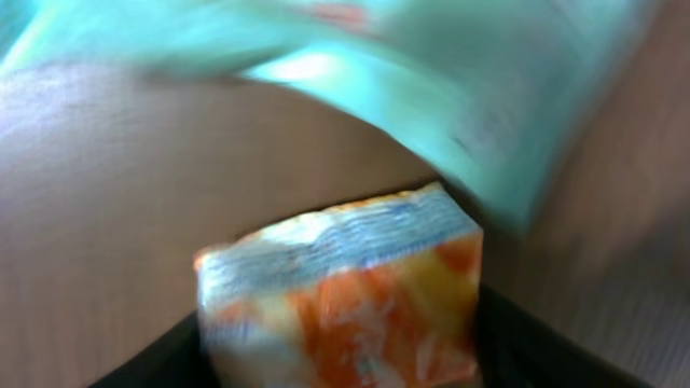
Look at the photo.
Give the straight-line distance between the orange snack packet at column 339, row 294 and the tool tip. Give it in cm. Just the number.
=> 2.1
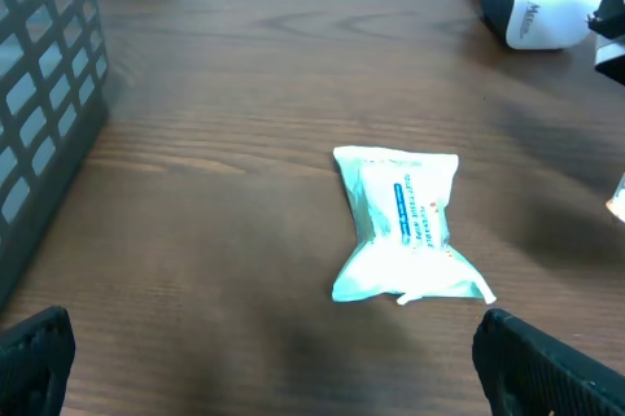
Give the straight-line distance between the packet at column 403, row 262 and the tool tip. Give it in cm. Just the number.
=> 14.4
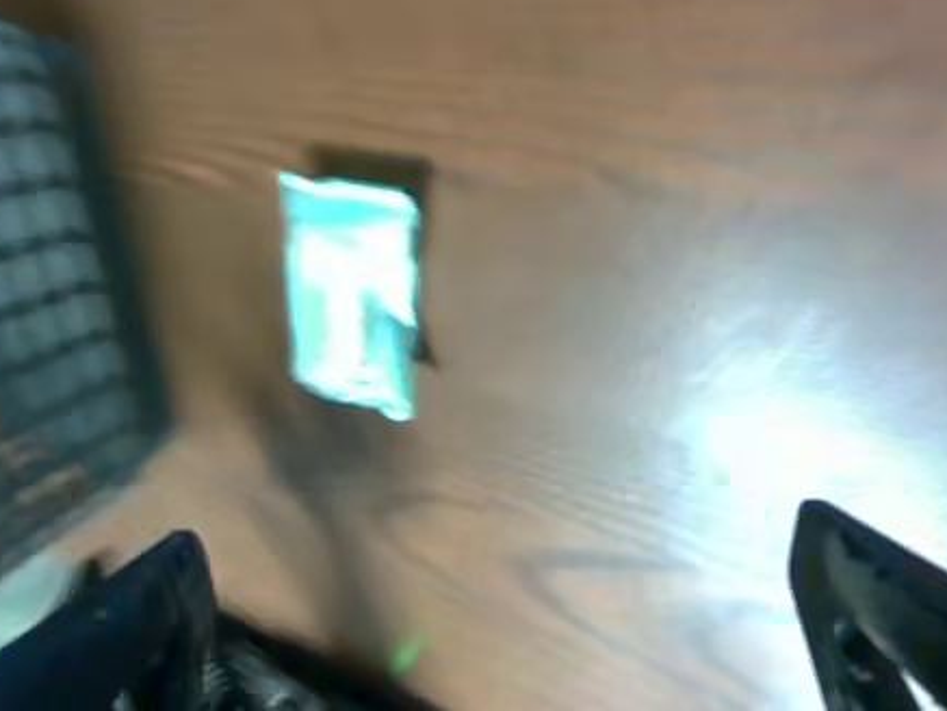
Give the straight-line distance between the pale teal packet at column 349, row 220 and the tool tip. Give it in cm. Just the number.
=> 27.8
